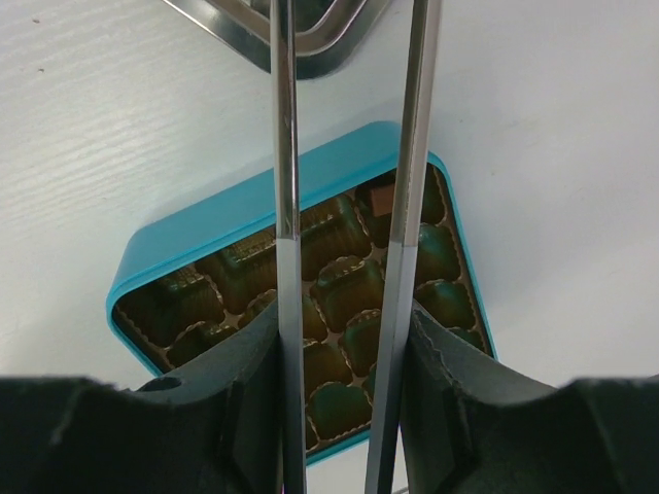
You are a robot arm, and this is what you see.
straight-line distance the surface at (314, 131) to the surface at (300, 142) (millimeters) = 10
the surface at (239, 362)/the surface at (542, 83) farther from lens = surface at (542, 83)
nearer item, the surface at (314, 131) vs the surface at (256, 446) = surface at (256, 446)
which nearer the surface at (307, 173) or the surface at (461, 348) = surface at (461, 348)
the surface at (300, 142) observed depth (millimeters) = 251
